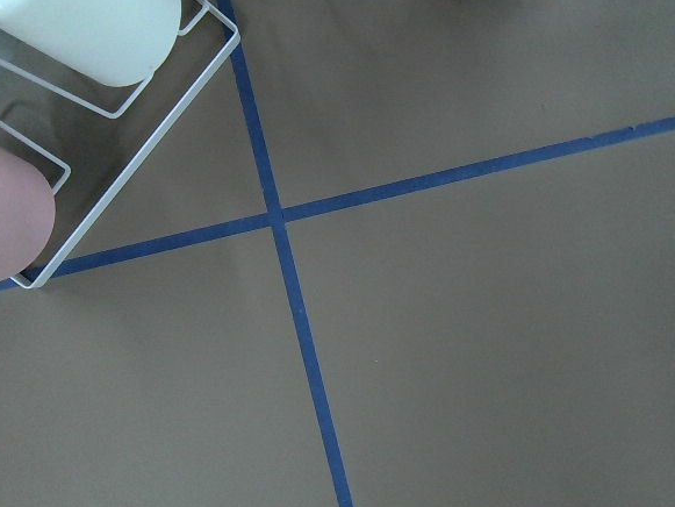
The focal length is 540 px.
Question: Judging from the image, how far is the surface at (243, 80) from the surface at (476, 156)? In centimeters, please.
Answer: 17.5 centimeters.

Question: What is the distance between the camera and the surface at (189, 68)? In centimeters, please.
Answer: 38.0 centimeters.

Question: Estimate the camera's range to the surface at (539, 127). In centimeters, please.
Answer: 39.1 centimeters.

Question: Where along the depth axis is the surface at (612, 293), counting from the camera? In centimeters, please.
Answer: 39.2 centimeters.

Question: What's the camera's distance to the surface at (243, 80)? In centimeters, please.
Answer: 38.3 centimeters.

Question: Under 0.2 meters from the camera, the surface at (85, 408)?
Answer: No.

